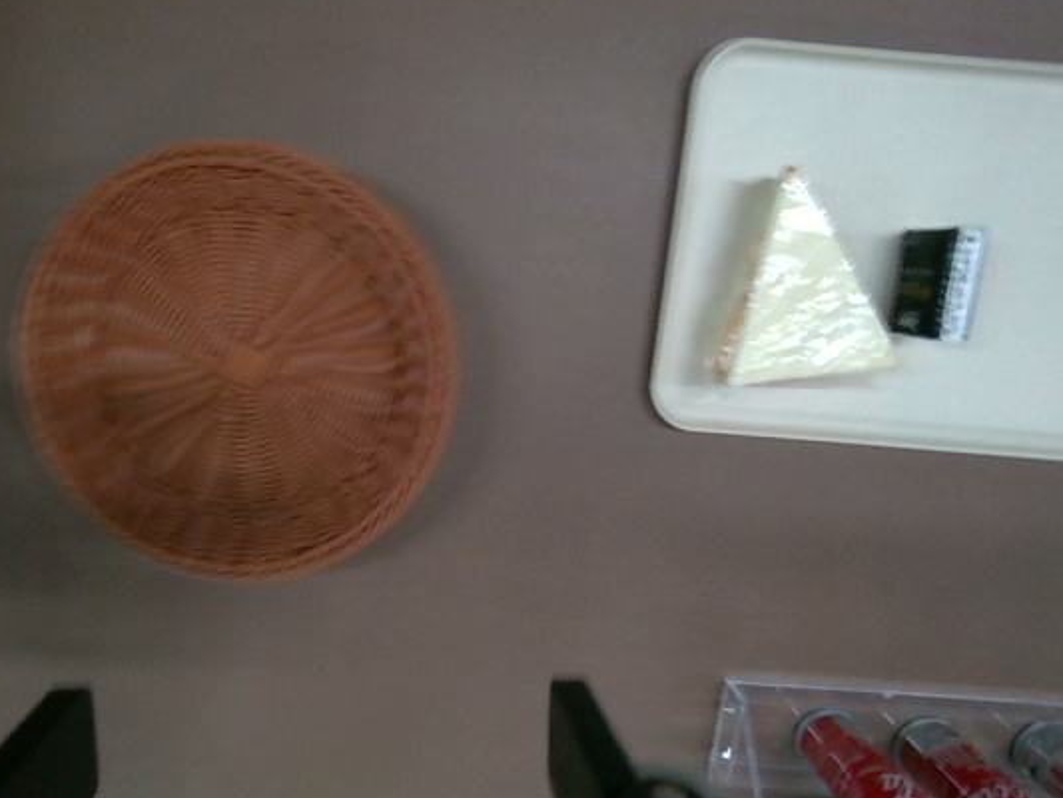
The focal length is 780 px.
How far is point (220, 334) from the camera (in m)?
0.554
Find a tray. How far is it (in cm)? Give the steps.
Location: (984, 122)
Edge pixels: (853, 443), (885, 51)
Apparent span = √((885 - 853)² + (443 - 51)²) = 393 px
Actual span ≈ 27.0 cm
Depth = focal length · actual span / apparent span = 780 · 27.0 / 393 = 53.6 cm
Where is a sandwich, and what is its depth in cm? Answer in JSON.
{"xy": [798, 310], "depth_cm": 55.1}
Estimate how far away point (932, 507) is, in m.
0.587
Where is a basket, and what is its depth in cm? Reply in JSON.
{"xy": [234, 358], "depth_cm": 55.7}
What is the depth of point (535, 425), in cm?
57.7
